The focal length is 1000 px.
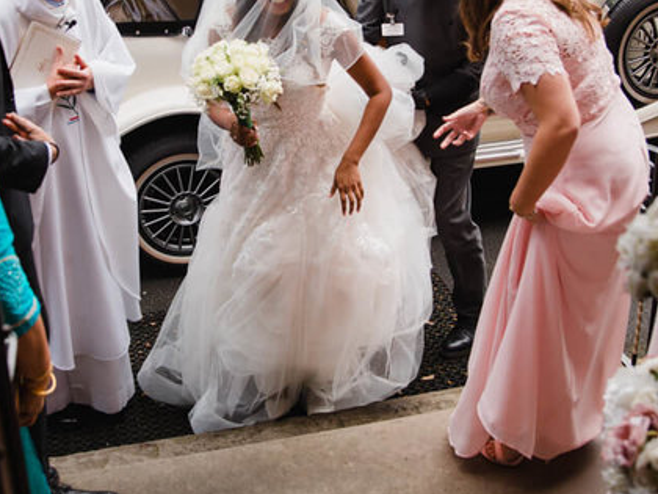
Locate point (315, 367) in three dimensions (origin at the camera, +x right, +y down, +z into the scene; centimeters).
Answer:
(-6, 52, 448)

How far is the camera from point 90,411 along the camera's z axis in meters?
4.57

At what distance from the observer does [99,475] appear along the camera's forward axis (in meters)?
3.94

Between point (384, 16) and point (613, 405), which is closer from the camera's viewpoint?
point (613, 405)

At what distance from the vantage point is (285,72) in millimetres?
4156

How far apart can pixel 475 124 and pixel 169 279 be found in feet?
7.74

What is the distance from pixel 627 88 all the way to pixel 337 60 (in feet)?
12.2

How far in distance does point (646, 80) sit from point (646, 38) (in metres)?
0.32

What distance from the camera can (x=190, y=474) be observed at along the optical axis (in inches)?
155

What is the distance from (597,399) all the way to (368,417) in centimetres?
101

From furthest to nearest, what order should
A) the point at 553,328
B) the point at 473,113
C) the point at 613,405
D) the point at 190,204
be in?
the point at 190,204, the point at 473,113, the point at 553,328, the point at 613,405

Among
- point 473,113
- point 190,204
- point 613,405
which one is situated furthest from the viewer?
point 190,204

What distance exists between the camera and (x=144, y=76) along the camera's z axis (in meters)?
5.77

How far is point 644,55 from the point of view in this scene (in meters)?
7.15

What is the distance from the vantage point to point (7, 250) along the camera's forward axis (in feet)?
7.97

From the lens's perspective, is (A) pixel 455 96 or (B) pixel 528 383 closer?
(B) pixel 528 383

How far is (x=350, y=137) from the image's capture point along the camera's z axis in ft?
14.2

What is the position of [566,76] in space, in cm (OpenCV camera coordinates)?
(80, -58, 335)

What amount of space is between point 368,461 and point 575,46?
5.87 feet

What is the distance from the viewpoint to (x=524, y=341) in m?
3.72

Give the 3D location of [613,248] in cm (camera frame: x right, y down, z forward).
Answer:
(103, 0, 367)

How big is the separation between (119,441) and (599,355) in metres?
2.04

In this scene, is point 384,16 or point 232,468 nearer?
point 232,468
